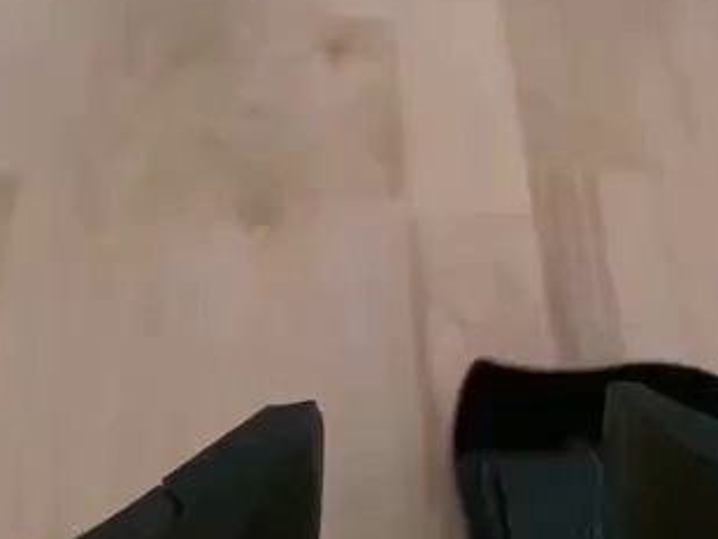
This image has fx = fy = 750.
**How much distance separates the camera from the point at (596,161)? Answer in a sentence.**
Along the camera's viewing axis, the point at (596,161) is 11.3 inches out.

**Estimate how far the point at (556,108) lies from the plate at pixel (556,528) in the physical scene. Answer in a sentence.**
As the crow flies, the plate at pixel (556,528) to the point at (556,108) is 6.6 inches.

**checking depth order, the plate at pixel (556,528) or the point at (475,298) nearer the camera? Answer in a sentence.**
Comparing the plate at pixel (556,528) and the point at (475,298), the smaller distance from the camera belongs to the plate at pixel (556,528).

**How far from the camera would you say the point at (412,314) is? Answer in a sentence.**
The z-distance from the camera to the point at (412,314) is 10.0 inches.

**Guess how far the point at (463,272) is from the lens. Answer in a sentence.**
The z-distance from the camera to the point at (463,272) is 10.4 inches.

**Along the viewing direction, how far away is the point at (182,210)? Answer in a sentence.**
The point at (182,210) has a depth from the camera of 10.6 inches.

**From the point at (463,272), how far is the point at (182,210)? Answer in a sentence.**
A straight line from the point at (463,272) to the point at (182,210) would be 4.0 inches long.

